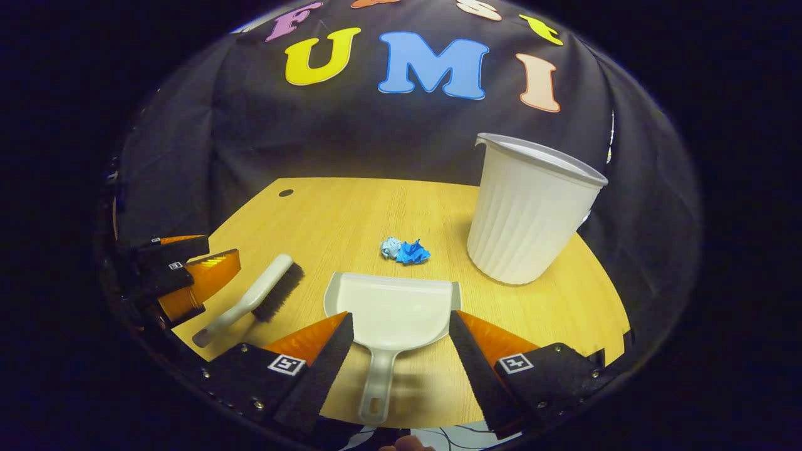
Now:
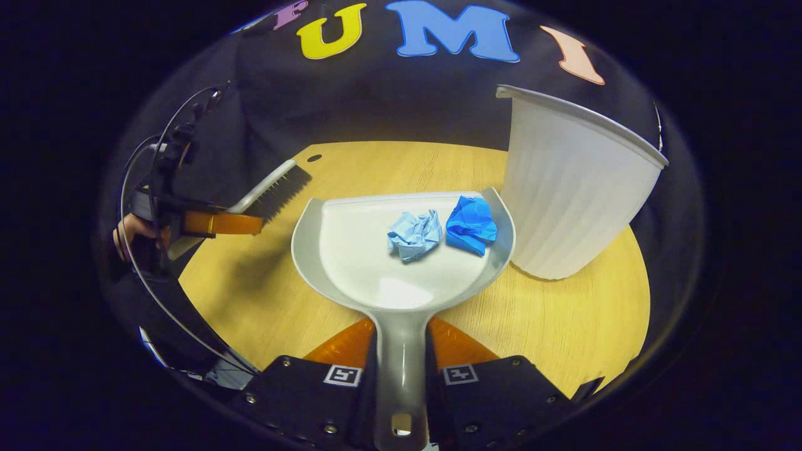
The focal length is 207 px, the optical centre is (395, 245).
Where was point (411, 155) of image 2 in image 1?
[382, 187]
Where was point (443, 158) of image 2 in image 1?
[409, 190]
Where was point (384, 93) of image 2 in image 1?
[365, 131]
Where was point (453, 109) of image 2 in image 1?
[420, 149]
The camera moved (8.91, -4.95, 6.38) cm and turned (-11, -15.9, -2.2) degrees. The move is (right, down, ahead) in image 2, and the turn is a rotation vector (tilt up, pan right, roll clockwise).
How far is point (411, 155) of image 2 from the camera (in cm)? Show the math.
Same point in image 1: (382, 187)
Lens distortion: too large to triangulate
Estimated depth ≈ 47.9 cm
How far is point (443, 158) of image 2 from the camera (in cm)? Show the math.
Same point in image 1: (409, 190)
Lens distortion: too large to triangulate
Estimated depth ≈ 45.1 cm
